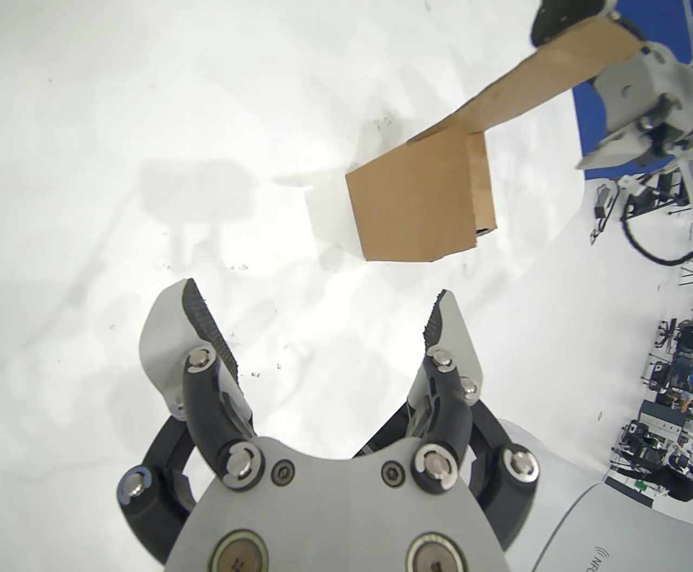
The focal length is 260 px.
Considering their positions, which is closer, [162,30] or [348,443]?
[162,30]

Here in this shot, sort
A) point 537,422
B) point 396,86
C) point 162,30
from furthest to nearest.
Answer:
point 537,422 → point 396,86 → point 162,30

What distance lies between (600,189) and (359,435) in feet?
9.852

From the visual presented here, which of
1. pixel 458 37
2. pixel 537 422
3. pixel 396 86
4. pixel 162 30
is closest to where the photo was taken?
pixel 162 30

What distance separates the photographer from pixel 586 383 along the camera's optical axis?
2930 mm

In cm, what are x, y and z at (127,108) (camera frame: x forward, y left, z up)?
(15.3, 13.3, 11.7)

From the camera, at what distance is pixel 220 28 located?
0.168 meters

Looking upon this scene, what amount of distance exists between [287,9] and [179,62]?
9.6cm

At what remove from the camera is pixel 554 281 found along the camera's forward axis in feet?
7.082

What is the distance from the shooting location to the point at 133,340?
0.175 meters

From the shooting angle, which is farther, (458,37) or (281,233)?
(458,37)

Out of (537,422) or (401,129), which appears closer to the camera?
(401,129)

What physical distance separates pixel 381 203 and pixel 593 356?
13.506 ft

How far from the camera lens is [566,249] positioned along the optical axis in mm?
2166

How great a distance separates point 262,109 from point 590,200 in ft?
10.051

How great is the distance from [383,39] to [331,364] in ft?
1.014

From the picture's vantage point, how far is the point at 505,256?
364 millimetres

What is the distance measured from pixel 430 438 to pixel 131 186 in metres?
0.213

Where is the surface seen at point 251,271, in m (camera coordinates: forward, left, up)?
(0.205, 0.068, 0.017)

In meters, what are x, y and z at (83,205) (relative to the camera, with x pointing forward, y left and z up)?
(0.150, 0.158, 0.055)

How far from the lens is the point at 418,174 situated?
175mm

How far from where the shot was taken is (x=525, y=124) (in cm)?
34.1

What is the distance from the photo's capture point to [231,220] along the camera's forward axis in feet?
0.632
